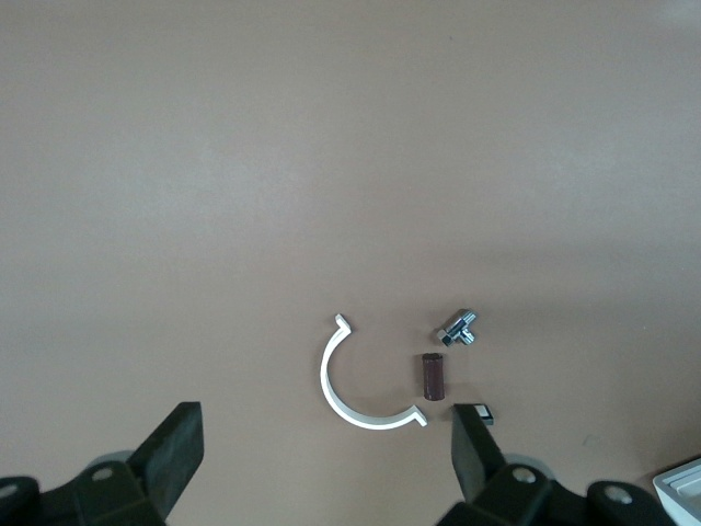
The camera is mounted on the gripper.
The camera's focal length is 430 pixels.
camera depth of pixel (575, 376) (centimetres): 61.3
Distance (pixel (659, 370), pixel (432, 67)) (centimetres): 54.0
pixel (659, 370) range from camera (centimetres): 61.1
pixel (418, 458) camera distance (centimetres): 63.3
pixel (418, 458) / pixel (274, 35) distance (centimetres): 63.2
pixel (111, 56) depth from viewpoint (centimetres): 56.9
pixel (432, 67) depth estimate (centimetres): 56.3
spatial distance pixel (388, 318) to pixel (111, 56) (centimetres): 52.1
